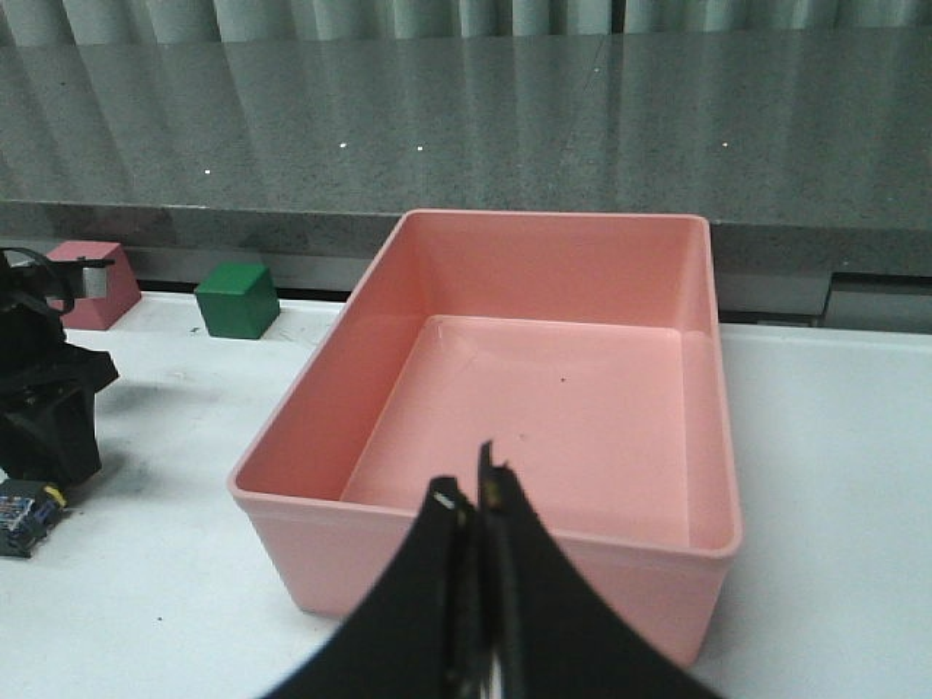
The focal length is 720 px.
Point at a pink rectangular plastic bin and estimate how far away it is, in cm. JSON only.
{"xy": [555, 335], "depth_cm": 59.8}
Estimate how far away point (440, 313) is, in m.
0.634
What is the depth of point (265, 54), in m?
1.119
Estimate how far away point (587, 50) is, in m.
1.000
